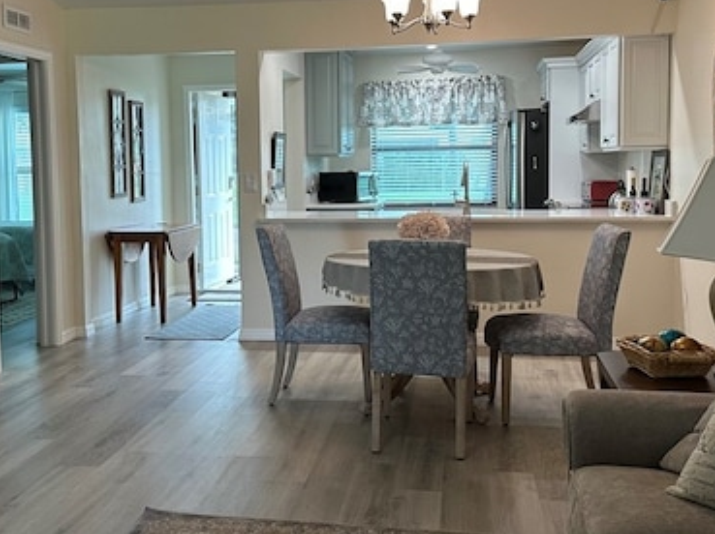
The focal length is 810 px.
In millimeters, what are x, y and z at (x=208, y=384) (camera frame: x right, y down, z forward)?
(-854, 664, 4623)

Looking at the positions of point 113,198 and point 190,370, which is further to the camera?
point 113,198

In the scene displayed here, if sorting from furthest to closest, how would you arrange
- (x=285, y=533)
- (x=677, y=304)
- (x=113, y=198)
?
1. (x=113, y=198)
2. (x=677, y=304)
3. (x=285, y=533)

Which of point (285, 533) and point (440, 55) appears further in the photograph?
point (440, 55)

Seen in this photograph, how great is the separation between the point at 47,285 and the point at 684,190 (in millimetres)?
4219

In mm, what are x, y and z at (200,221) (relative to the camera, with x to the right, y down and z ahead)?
(-1555, -453, 7935)

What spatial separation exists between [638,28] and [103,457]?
405 centimetres

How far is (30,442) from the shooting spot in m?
3.66

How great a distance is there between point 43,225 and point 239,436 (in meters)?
2.64

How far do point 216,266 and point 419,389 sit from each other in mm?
4090

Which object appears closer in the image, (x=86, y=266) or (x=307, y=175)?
(x=86, y=266)

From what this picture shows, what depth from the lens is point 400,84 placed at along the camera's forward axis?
8.42 metres

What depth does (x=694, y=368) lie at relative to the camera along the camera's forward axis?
2.52 m

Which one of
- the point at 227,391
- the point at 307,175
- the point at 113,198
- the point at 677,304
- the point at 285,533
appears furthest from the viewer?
the point at 307,175

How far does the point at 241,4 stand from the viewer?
5420 mm

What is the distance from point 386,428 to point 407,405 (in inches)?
17.0

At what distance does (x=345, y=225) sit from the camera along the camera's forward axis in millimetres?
5565

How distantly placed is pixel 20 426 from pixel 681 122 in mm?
4136

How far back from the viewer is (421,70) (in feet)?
27.5

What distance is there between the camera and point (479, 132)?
8.60m

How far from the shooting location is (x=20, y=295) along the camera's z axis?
720 centimetres

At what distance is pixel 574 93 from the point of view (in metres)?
7.51

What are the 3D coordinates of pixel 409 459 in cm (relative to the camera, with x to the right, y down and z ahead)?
(21, 81, 349)
